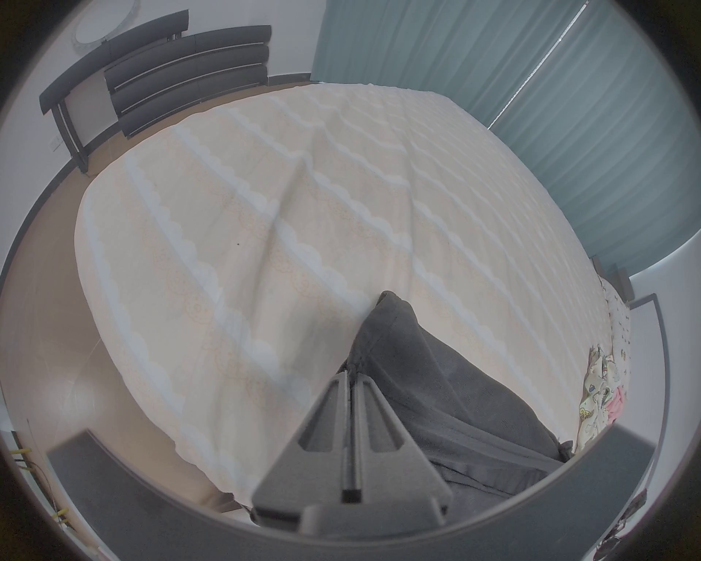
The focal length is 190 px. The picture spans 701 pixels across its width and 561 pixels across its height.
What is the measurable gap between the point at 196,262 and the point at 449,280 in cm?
23.3

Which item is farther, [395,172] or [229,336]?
[395,172]

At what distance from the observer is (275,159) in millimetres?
182

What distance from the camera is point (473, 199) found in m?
0.267

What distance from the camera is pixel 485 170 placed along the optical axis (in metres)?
0.352

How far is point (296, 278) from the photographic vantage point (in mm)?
142

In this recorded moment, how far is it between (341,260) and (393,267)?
0.048 metres

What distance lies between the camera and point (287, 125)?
0.689ft

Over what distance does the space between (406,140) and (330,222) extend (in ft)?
0.824

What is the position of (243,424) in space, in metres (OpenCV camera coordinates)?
(-0.068, 0.092, 0.093)

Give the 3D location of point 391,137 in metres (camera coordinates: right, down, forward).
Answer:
(0.071, -0.238, 0.266)

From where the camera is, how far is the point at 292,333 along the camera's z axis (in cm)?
12.6

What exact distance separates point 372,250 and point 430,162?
0.751ft

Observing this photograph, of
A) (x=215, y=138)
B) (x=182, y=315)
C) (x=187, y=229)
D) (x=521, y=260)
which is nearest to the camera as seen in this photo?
(x=182, y=315)

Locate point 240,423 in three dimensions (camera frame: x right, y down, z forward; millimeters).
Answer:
(-70, 91, 93)

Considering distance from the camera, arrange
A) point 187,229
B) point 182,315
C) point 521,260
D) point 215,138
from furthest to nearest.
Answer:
point 521,260, point 215,138, point 187,229, point 182,315

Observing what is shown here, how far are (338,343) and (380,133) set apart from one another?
1.047ft

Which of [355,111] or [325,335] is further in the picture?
[355,111]

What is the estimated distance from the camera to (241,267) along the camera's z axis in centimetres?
12.3

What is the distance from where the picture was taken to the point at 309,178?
7.15 inches

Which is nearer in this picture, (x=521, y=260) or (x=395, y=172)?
(x=395, y=172)

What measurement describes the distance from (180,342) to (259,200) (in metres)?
0.134

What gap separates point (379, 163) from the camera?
225 millimetres
